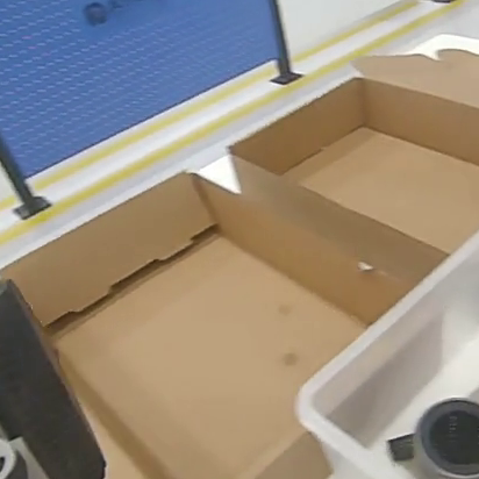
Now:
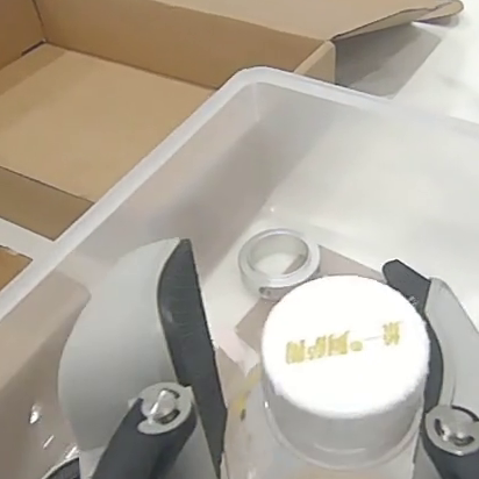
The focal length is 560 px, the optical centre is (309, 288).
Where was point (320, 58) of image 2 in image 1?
out of view
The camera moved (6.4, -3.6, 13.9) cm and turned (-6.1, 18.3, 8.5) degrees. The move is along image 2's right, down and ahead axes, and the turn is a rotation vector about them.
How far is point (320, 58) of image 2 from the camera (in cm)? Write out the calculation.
Same point in image 1: out of view, so can't triangulate
Estimated depth ≈ 39.8 cm
